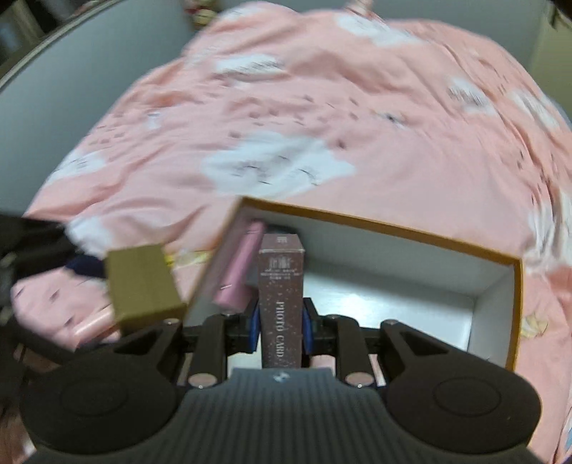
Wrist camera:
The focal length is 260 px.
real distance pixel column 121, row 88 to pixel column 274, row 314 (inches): 74.8
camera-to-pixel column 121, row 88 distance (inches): 51.7
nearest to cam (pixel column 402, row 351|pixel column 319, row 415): pixel column 319, row 415
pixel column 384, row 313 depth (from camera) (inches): 11.6
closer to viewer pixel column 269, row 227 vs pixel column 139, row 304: pixel column 139, row 304
